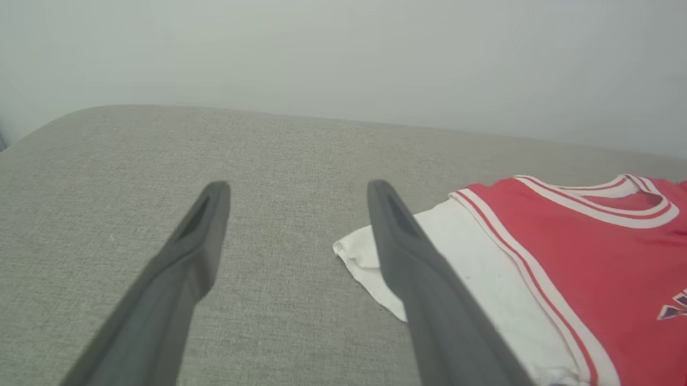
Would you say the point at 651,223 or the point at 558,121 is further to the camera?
the point at 558,121

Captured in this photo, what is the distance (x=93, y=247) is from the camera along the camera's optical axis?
22.7 centimetres

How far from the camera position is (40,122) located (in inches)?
24.47

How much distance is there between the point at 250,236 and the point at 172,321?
0.19 m

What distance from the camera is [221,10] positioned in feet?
1.67

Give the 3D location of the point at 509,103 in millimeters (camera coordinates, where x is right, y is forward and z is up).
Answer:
(282, 611, 153)

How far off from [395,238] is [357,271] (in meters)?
0.16

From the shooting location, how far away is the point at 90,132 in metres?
0.36

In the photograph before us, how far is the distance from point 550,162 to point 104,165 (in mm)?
460

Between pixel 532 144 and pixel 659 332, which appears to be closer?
pixel 659 332

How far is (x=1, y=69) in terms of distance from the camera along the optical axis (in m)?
0.55

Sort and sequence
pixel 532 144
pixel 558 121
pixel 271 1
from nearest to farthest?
pixel 532 144, pixel 271 1, pixel 558 121

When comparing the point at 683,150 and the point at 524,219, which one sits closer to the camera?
the point at 524,219

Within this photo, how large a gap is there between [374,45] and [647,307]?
46.0 centimetres

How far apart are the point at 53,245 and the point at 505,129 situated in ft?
2.17

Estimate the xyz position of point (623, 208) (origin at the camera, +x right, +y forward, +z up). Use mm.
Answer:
(249, 327, -13)

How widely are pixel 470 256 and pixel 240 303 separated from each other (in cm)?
16.5

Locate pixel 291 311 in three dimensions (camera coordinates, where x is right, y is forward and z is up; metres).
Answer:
(-0.031, 0.210, -0.070)

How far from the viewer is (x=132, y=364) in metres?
0.06

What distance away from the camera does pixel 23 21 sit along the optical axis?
1.664 ft

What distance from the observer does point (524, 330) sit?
0.22m

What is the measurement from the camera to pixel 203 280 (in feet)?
0.27

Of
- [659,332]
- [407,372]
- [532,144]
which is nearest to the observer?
[407,372]
